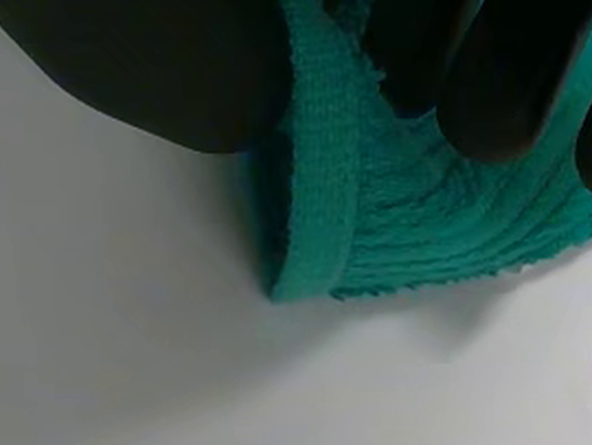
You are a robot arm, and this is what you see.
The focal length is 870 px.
[request] how far apart the spot at (x=476, y=369) and the spot at (x=20, y=288)
In millimeters, please. Roughly is fine.
[reply] 78 mm
[request] depth from camera for the spot at (x=566, y=281)
In millimeters, please. Roughly is fine.
[reply] 171 mm
[request] How far is the spot at (x=520, y=106) from the spot at (x=112, y=147)? In millimeters, please. Roughly is fine.
[reply] 64 mm
[request] Tell me the distance between the camera and the spot at (x=476, y=369). In millimeters, please. Roughly is fine.
[reply] 153 mm
[request] How far is the spot at (x=520, y=106) from where the picture was taken? In millimeters, please. Roughly is fine.
[reply] 125 mm
[request] Are the camera and the spot at (x=20, y=288) more than 300 mm apart?
[reply] no
